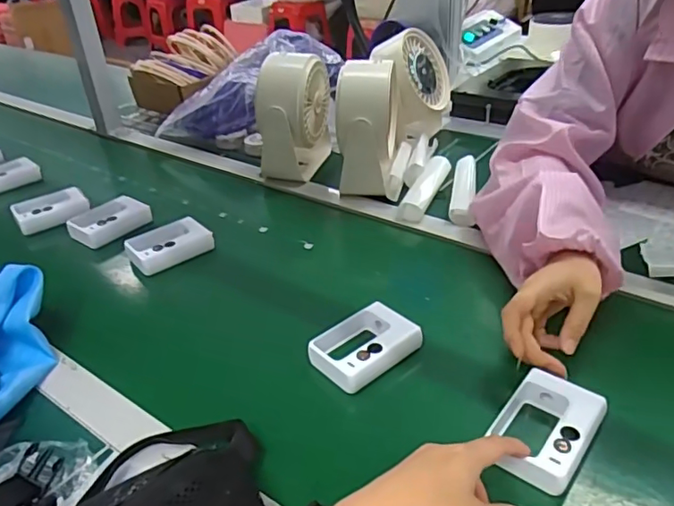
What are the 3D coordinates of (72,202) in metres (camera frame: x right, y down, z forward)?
(-0.375, -0.072, 0.800)

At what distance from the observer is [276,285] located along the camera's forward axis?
0.686 meters

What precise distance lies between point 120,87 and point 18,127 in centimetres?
21.1

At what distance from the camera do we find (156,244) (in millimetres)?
702

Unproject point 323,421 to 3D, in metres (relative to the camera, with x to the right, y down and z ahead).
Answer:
(-0.013, 0.154, 0.516)

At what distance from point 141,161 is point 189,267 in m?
0.429

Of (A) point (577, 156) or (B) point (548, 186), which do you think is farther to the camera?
(A) point (577, 156)

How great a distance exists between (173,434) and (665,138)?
2.235 feet

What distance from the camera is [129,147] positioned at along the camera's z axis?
43.21 inches

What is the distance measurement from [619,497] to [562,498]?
42 millimetres

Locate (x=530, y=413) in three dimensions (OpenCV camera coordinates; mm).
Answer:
(168, 140, 490)

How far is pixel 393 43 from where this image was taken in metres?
0.878

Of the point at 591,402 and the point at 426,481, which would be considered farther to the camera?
the point at 591,402

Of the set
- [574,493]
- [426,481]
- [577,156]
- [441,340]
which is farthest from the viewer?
[577,156]

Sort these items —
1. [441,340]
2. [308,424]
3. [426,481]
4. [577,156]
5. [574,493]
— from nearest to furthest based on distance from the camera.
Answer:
[426,481] → [574,493] → [308,424] → [441,340] → [577,156]

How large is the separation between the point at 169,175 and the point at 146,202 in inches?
8.13

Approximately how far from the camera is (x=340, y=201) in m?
0.814

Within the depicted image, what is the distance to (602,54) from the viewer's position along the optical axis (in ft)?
2.253

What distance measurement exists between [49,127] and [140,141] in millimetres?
190

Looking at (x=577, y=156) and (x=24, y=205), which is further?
(x=24, y=205)

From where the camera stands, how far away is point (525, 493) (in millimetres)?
413

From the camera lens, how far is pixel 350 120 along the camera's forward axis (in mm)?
750

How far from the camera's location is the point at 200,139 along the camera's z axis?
38.90 inches
